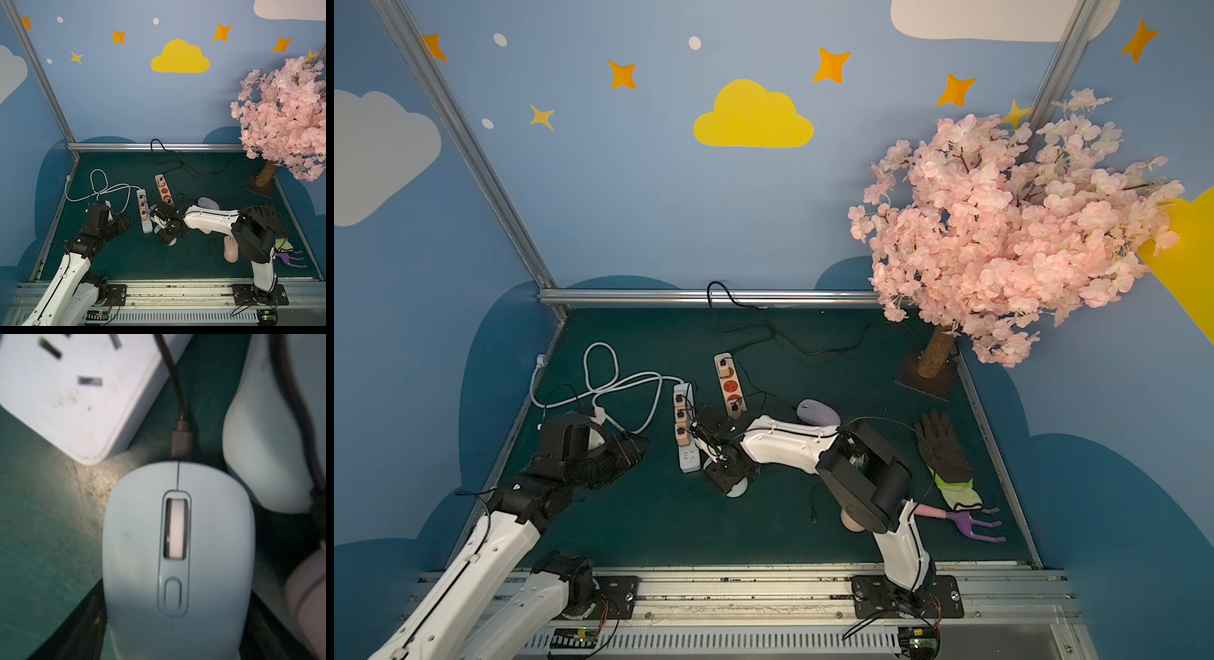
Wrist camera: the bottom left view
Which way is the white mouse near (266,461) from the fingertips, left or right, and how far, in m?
Something like 0.032m right.
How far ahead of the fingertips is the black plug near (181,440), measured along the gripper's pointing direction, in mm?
Approximately 14mm.
